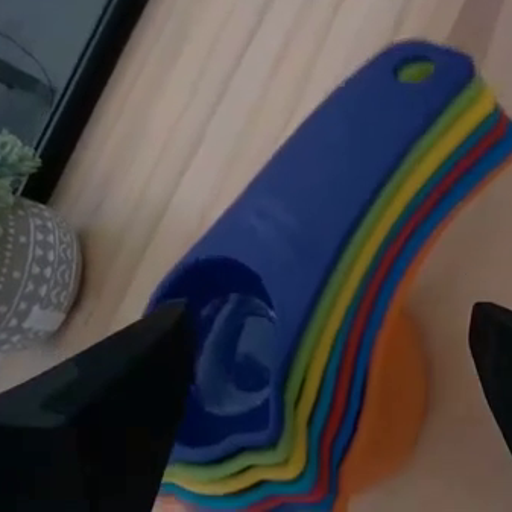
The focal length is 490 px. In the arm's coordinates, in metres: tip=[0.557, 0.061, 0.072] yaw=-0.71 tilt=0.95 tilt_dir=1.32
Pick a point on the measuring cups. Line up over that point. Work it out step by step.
Measuring cups: at (312, 300)
Spot straight below the gripper: (362, 338)
Error right in the image: about -0.007 m
Error up in the image: about 0.008 m
Image right, in the arm's axes = (cos(yaw), sin(yaw)) = (cos(-0.71), sin(-0.71)) = (0.758, -0.652)
Image up, in the arm's axes = (-sin(yaw), cos(yaw)) = (0.652, 0.758)
Move = error right * image right + error up * image up = -0.007 * (0.758, -0.652) + 0.008 * (0.652, 0.758) = (0.000, 0.011) m
Goal = tip + move = (0.557, 0.061) + (0.000, 0.011) = (0.557, 0.072) m
Length of the move = sqrt(0.000^2 + 0.011^2) = 0.011 m
Lined up before the move (within 0.02 m)? 0.011 < 0.02, so yes
